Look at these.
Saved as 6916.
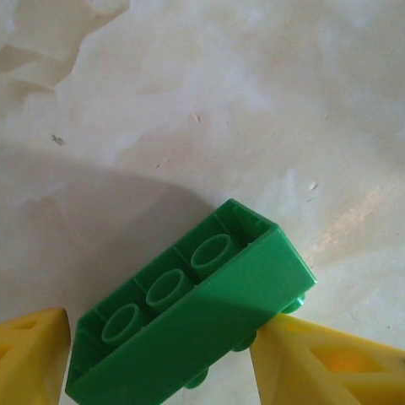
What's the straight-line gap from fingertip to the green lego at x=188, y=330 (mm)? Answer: around 19mm
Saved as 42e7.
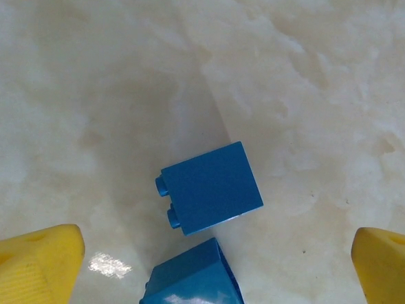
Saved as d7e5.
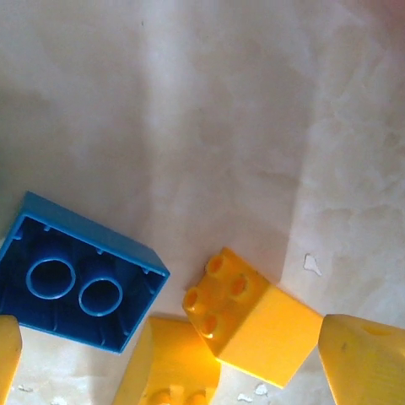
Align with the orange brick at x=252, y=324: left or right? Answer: right
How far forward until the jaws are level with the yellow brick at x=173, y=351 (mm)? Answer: around 21mm
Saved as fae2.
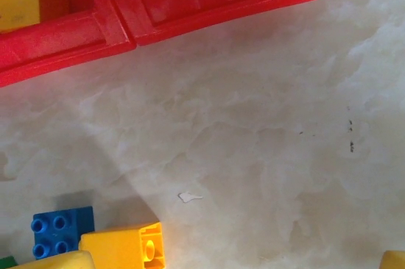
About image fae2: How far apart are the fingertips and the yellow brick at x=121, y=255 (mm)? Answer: around 103mm
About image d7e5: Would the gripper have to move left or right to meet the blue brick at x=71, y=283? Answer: left
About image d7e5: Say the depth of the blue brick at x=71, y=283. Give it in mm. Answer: around 100mm
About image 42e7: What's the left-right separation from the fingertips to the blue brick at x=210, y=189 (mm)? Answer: 3mm left
